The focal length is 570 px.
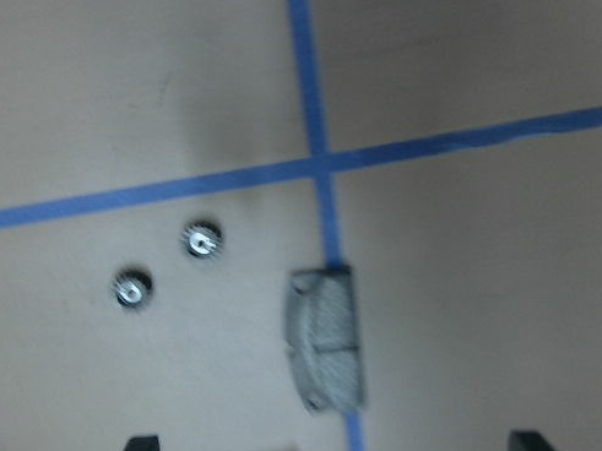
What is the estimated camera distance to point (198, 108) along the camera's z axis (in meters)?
0.28

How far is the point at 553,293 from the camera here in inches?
12.67

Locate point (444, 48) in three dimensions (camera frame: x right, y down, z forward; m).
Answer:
(0.070, -0.086, 0.282)

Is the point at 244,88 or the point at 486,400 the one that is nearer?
the point at 244,88

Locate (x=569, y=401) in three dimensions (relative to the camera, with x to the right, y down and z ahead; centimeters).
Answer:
(16.1, 10.6, 34.2)

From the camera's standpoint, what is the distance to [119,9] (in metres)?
0.27

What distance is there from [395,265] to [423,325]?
0.133 ft

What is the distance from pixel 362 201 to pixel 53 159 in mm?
159

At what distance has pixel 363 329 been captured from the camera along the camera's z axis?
32.1 centimetres

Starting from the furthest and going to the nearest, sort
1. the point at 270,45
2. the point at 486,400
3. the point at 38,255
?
the point at 486,400 > the point at 38,255 > the point at 270,45

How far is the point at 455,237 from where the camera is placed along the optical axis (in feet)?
1.01

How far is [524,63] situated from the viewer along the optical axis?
0.29 metres

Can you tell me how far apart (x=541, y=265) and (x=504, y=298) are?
0.03 metres

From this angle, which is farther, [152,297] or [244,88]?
[152,297]

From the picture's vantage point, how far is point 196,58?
10.88 inches

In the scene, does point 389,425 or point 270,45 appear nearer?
point 270,45

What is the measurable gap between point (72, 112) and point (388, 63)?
0.515 feet

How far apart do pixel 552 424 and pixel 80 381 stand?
0.28 metres

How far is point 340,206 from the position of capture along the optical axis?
301 mm

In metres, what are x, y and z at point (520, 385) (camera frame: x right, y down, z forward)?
(0.130, 0.095, 0.337)

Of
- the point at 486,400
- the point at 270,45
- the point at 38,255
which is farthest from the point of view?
the point at 486,400

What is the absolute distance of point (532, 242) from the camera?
0.31m

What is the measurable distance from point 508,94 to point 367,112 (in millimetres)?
71
